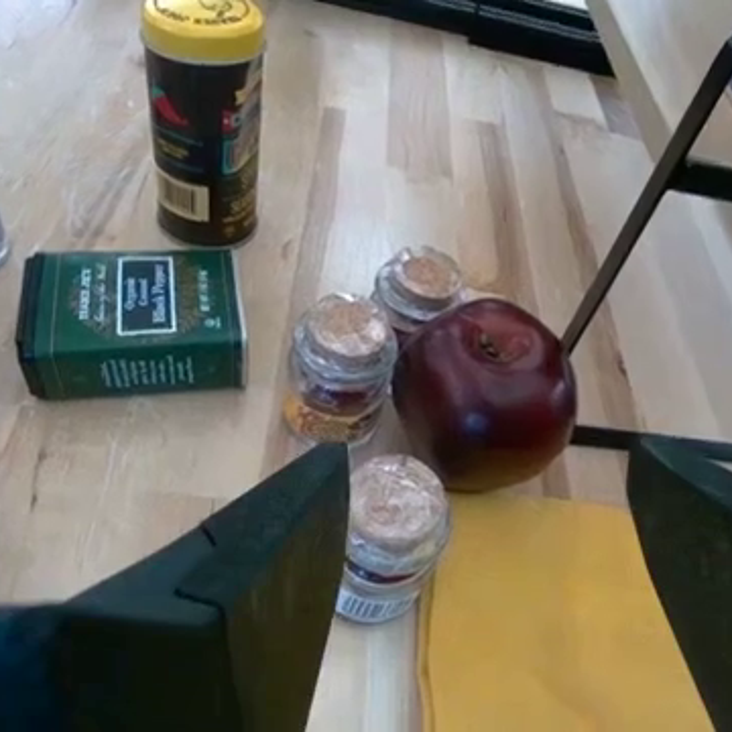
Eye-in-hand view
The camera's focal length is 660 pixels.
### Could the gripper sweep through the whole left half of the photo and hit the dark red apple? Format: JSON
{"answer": "no"}

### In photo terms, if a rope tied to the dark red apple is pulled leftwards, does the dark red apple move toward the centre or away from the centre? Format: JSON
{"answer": "toward the centre"}

